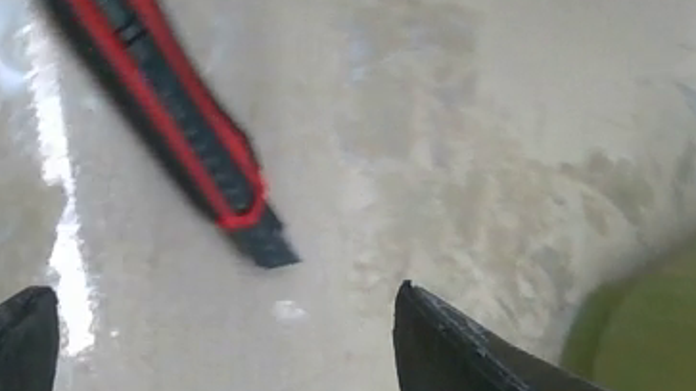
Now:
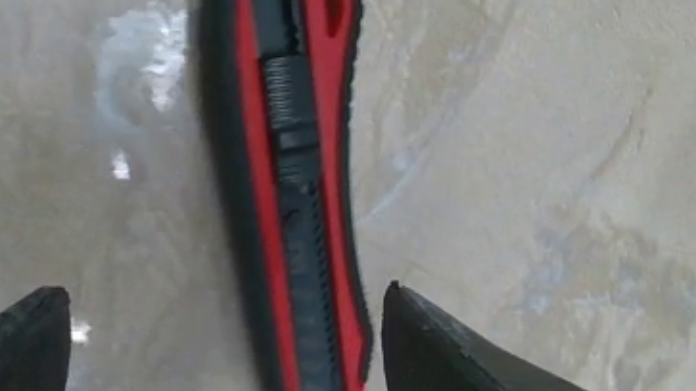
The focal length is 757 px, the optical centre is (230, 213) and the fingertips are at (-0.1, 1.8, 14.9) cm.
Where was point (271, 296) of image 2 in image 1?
[171, 143]
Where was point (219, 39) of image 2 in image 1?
out of view
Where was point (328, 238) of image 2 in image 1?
[186, 87]
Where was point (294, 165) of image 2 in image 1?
[139, 50]
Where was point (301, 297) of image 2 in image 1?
[190, 134]
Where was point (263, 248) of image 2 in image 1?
[150, 115]
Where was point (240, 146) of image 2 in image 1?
[101, 54]
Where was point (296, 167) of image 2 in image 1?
[141, 51]
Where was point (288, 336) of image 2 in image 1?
[195, 164]
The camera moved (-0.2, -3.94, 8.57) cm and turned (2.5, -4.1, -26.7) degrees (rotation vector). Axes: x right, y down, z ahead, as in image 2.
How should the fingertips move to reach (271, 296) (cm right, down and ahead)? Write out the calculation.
In image 1: (171, 143)
Lens distortion: small
Corrected for the turn = (171, 143) rotated by (-2.5, 4.1, 26.7) degrees = (253, 169)
Parallax in y = 169 − 296 = -127 px
Pixels from centre = 169 − 213 = -44 px
Depth = (focal length × move down − pixels from centre × move ahead) / parallax = (757 × (-3.94) − (-44) × 8.57) / (-127) = (-2982.58 − (-377.08)) / (-127) = -2605.5 / (-127) = 20.5 cm
Right of the camera = (x − centre x) × depth / focal length = (271 − 230) × 20.5 / 757 = 1.1 cm
Down from the camera = (y − centre y) × depth / focal length = (296 − 213) × 20.5 / 757 = 2.2 cm
From the fingertips = (right, down, depth) − fingertips = (1.1, 2.2, 20.5) − (-0.1, 1.8, 14.9) = (1.2, 0.4, 5.6) cm
Between the fingers? no
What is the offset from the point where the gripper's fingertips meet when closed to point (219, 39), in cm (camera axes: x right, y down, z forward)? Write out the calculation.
In image 1: out of view, so can't triangulate
Depth ≈ 18.2 cm
Right of the camera = (x − centre x) × depth / focal length = (219 − 230) × 18.2 / 757 = -0.3 cm
Down from the camera = (y − centre y) × depth / focal length = (39 − 213) × 18.2 / 757 = -4.2 cm
From the fingertips = (right, down, depth) − fingertips = (-0.3, -4.2, 18.2) − (-0.1, 1.8, 14.9) = (-0.2, -6.0, 3.3) cm
Between the fingers? no
